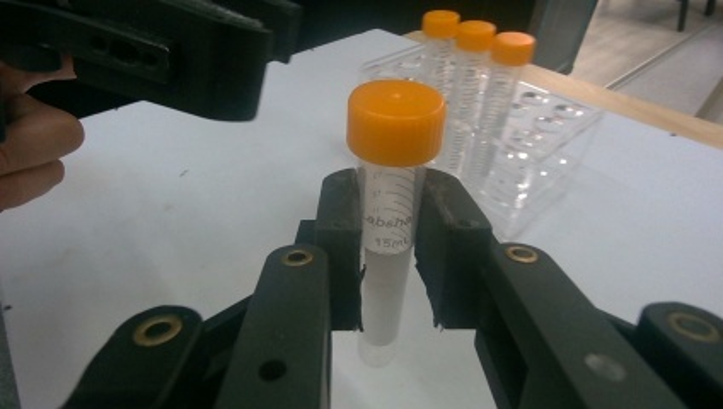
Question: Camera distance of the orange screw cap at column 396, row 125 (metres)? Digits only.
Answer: 0.065

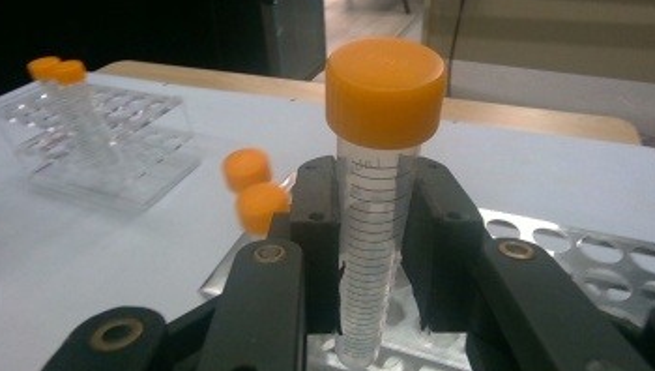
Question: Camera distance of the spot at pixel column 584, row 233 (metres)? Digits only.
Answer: 0.209

